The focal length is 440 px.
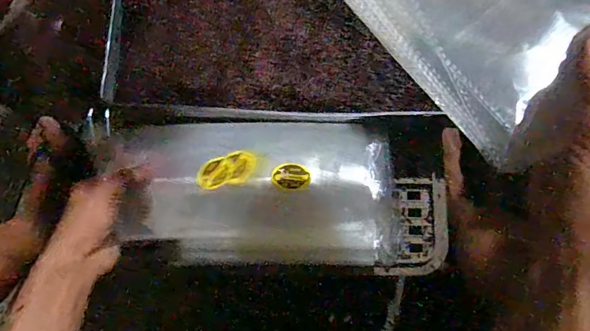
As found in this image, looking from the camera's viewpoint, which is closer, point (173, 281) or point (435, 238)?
point (173, 281)

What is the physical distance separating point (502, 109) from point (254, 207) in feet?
0.92

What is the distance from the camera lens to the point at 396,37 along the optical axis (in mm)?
279

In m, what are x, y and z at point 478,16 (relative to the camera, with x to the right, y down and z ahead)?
(0.110, -0.090, 0.263)

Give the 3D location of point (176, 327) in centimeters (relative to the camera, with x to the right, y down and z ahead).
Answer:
(-11.9, 16.3, 44.0)

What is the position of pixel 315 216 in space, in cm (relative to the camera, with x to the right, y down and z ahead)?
(2.2, 5.5, 47.2)

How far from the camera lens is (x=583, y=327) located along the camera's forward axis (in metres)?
0.25

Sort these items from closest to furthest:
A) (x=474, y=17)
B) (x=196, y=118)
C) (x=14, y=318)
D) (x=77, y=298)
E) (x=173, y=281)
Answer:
(x=474, y=17)
(x=14, y=318)
(x=77, y=298)
(x=173, y=281)
(x=196, y=118)

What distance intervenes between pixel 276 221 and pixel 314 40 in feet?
0.73

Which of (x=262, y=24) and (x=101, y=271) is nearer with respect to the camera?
(x=101, y=271)

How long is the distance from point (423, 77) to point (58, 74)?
0.78 m

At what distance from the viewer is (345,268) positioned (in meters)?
0.46

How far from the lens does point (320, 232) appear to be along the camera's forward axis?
47.0 cm

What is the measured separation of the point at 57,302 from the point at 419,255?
37.4 cm

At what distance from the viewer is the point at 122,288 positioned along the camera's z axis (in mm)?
425

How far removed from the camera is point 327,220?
470 millimetres

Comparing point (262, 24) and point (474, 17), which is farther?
point (262, 24)

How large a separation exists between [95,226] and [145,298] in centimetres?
9.1

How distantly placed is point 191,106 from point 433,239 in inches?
12.74

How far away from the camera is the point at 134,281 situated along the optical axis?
1.417 feet

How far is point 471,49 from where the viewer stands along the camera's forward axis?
0.882 ft

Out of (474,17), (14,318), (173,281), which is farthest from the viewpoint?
(173,281)

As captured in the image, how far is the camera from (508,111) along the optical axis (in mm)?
269
